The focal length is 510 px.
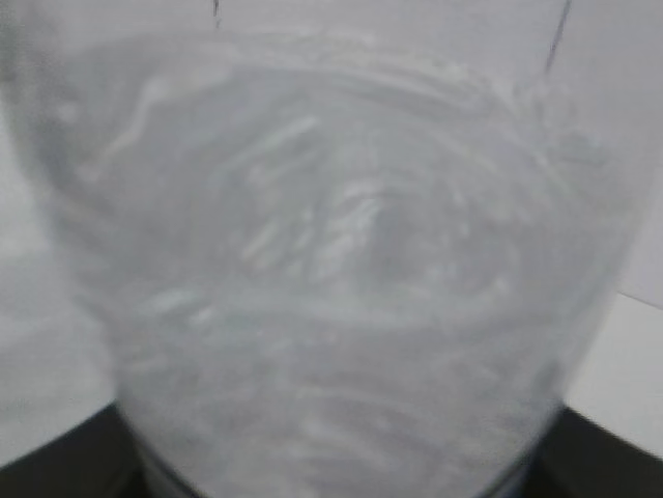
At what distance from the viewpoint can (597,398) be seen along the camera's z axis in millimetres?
378

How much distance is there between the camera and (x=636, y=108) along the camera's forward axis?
40.9 centimetres

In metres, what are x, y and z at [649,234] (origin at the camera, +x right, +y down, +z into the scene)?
(0.281, 0.005, 0.457)

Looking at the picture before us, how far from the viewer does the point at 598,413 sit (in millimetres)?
367

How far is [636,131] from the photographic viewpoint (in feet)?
1.375

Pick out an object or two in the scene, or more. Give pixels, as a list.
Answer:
- bottle (342, 291)

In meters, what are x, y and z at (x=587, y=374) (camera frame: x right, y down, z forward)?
(0.197, 0.112, 0.398)

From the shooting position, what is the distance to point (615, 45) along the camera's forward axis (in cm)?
39.1

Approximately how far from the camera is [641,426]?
14.21 inches

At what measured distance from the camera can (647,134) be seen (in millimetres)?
419

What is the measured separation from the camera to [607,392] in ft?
1.258
